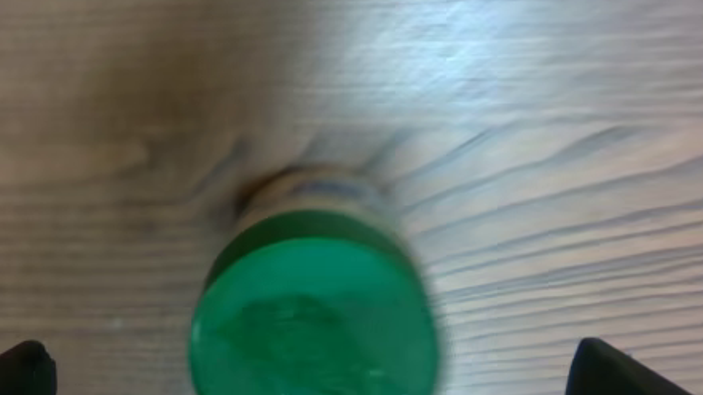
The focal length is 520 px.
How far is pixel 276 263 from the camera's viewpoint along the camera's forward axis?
124mm

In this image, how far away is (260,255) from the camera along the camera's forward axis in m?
0.124

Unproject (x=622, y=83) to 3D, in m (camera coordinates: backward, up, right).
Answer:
(-0.201, 0.042, 0.099)

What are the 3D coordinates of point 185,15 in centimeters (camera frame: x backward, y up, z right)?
(-18.6, 6.8, -6.2)

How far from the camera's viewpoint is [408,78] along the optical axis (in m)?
0.196

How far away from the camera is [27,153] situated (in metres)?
0.196

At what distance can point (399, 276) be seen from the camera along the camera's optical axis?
126mm

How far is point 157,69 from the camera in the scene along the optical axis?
0.190 meters

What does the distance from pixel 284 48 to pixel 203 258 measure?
0.299ft

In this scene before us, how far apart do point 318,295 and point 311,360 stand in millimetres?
17

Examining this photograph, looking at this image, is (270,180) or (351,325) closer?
(351,325)

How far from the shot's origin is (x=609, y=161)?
208 mm

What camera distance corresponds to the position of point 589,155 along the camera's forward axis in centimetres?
20.7

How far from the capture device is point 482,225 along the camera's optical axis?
21.2cm

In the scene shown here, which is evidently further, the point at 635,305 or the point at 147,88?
the point at 635,305

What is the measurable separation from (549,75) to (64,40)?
0.183m

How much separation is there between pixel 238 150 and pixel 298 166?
25 millimetres

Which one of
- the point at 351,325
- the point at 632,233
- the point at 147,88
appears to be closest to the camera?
the point at 351,325

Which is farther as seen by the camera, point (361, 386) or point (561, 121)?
point (561, 121)

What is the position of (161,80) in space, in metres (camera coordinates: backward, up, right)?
(-0.192, 0.045, -0.073)

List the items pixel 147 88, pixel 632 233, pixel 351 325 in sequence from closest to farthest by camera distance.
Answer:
pixel 351 325 → pixel 147 88 → pixel 632 233

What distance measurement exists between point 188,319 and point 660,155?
199 mm

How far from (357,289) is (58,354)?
170 mm
